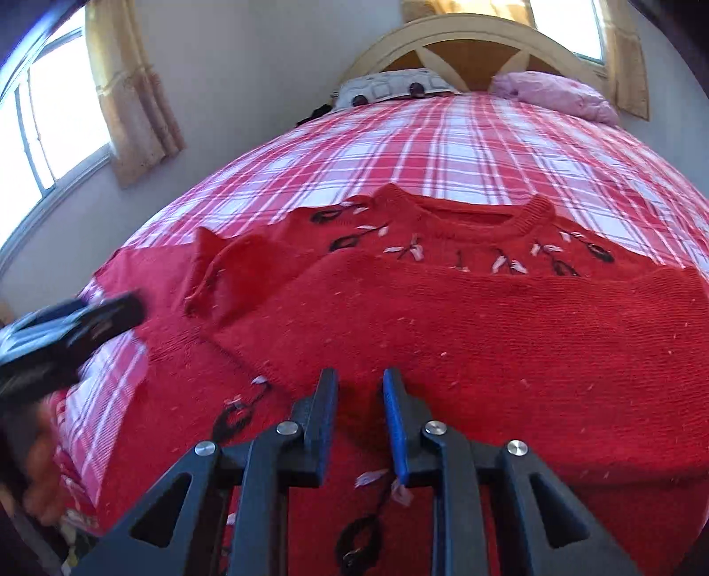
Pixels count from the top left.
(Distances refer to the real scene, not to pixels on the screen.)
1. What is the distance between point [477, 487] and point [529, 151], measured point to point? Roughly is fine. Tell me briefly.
Estimated: 48 centimeters.
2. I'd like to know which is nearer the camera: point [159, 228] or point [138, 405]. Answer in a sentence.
Point [138, 405] is the nearer one.
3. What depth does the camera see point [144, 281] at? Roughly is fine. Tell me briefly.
Maybe 27 centimeters.
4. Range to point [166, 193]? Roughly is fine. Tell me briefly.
109 centimeters or so.
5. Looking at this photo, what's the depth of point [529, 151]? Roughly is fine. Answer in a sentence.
It's about 33 centimeters away.
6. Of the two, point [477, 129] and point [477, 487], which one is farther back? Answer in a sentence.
Point [477, 129] is farther.
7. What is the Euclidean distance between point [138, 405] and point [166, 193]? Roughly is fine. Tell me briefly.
roughly 144 centimeters
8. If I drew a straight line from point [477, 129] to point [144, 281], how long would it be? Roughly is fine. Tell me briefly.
Close to 64 centimeters.
